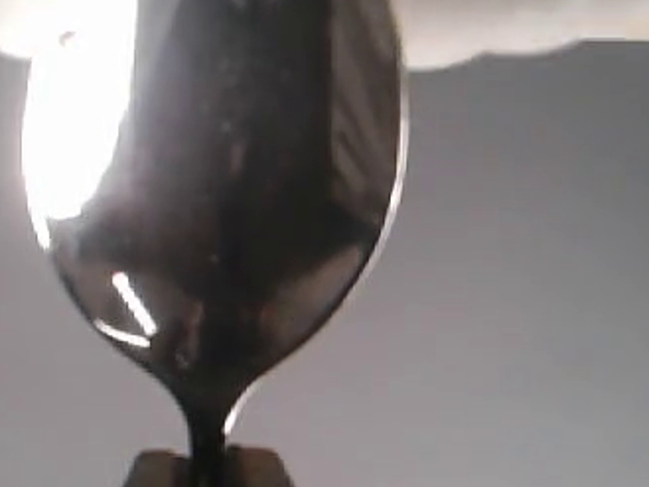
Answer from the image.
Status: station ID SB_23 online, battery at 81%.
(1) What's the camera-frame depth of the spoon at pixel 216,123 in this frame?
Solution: Around 0.105 m
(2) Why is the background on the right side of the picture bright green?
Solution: The background on the right isn't bright green; it is plain grey.
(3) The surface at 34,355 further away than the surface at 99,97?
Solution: Yes
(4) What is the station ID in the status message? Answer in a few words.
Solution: SB_23
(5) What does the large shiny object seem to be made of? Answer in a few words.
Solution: Shiny polished metal
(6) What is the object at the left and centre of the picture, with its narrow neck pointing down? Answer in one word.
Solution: Spoon
